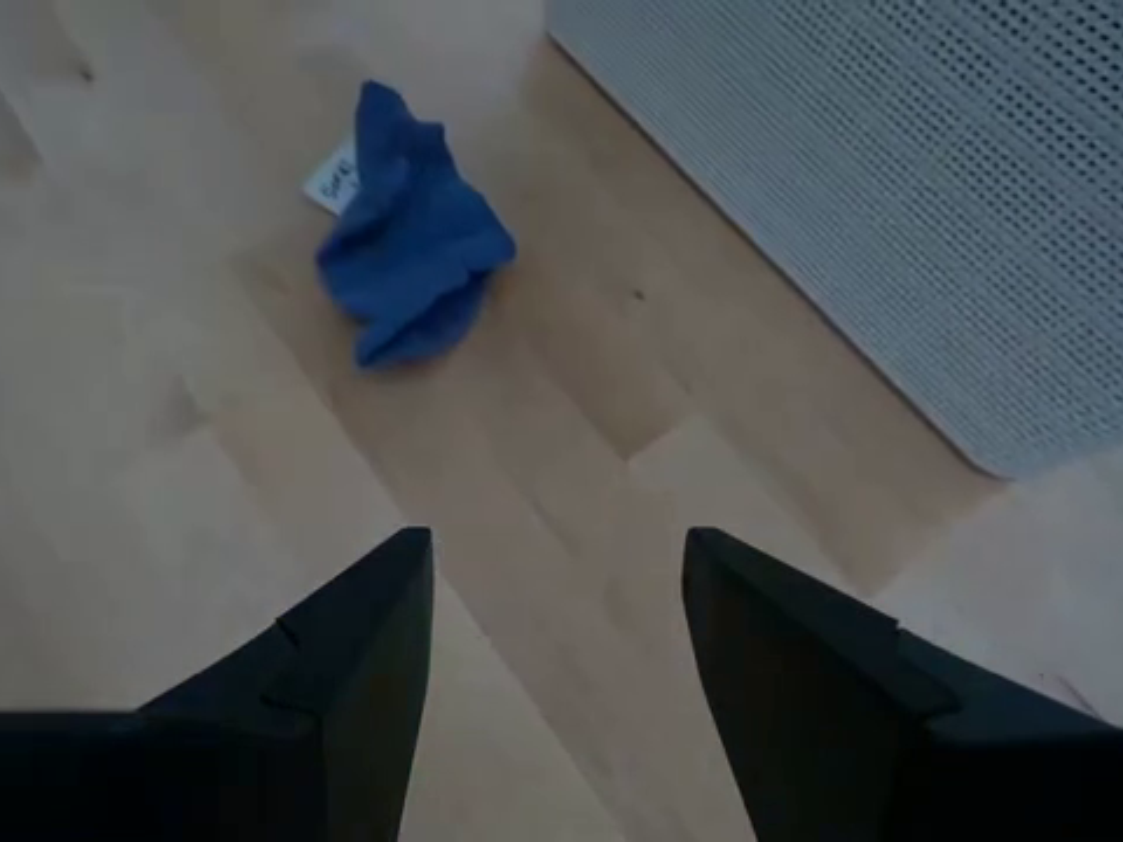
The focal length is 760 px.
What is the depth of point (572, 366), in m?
0.331
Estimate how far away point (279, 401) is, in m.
0.312
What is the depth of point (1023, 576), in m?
0.310
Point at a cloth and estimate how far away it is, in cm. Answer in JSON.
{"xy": [417, 246], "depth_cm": 33.1}
